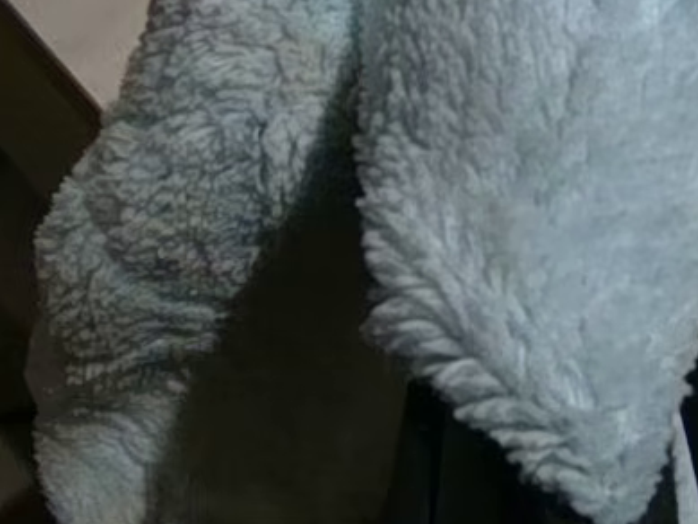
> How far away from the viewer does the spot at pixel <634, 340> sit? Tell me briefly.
Close to 3.4 inches.
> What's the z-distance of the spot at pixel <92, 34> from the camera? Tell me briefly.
Close to 8.7 inches.
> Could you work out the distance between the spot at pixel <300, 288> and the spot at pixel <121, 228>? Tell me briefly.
It's about 0.8 inches.
